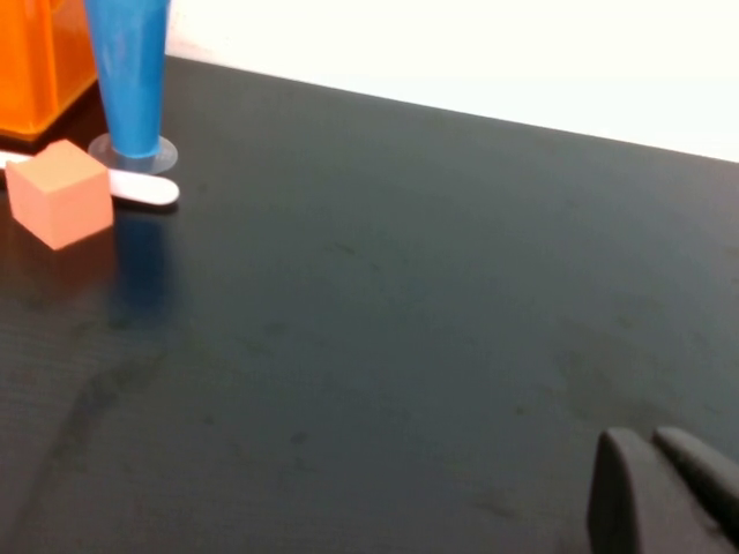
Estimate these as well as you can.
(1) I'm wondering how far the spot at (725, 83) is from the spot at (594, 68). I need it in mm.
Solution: 82 millimetres
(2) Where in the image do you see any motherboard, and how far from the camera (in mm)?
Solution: not in this picture
